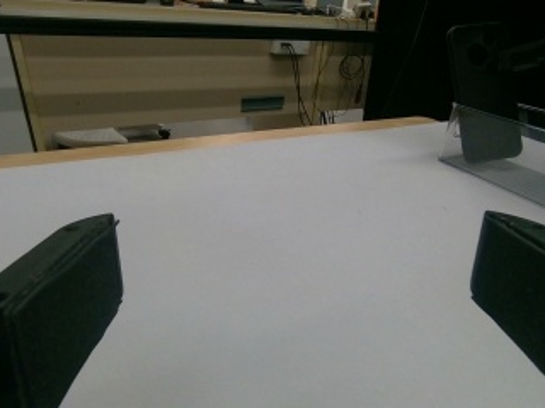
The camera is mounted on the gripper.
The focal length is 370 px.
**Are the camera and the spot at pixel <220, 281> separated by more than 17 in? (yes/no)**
no

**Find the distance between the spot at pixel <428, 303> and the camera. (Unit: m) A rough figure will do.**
0.24 m

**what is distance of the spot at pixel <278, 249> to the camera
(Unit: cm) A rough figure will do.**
28 cm

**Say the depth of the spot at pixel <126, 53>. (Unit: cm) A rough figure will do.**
130 cm

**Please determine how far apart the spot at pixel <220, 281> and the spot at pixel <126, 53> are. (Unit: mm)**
1299 mm

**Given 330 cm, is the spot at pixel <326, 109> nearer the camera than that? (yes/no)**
yes

